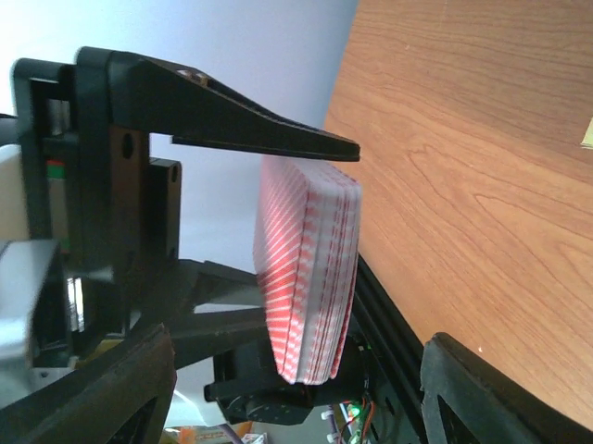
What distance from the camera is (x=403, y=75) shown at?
0.33m

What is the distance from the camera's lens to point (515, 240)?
0.709 feet

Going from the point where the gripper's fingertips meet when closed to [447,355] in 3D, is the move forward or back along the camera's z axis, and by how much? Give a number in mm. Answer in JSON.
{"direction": "back", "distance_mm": 18}

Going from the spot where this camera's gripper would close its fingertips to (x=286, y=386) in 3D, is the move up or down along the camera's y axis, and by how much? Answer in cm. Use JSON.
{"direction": "down", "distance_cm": 9.6}

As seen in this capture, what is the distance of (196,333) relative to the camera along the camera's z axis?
134 mm

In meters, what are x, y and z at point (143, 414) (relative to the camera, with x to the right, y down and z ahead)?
(-0.034, 0.043, 0.080)

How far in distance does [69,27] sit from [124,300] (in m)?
0.42

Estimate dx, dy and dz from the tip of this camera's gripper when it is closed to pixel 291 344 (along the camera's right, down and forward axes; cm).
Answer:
(-0.3, 0.3, 1.3)

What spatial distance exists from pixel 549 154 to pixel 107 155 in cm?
21.8

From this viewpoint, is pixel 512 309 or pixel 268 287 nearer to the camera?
pixel 268 287

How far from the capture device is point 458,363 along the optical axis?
73 mm

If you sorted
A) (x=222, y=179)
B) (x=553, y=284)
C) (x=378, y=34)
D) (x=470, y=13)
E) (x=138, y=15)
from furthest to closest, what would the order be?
(x=222, y=179) > (x=138, y=15) > (x=378, y=34) > (x=470, y=13) > (x=553, y=284)

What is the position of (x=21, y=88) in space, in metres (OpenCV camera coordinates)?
(-0.074, -0.036, 0.097)

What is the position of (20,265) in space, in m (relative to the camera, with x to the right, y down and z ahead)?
(-0.061, 0.010, 0.079)

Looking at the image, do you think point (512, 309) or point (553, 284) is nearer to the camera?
point (553, 284)

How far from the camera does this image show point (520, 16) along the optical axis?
0.728 ft

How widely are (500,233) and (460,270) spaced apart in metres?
0.04

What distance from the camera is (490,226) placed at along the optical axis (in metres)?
0.23

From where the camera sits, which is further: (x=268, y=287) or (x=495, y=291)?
(x=495, y=291)

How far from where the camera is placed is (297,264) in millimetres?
101

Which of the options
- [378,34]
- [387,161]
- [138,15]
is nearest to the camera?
[387,161]

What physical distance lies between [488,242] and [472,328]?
59mm

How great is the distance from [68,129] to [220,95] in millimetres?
46

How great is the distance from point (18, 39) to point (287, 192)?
467 millimetres

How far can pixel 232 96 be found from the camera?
0.14 metres

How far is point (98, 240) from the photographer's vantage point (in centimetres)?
11.2

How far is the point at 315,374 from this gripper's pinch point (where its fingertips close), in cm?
2.0
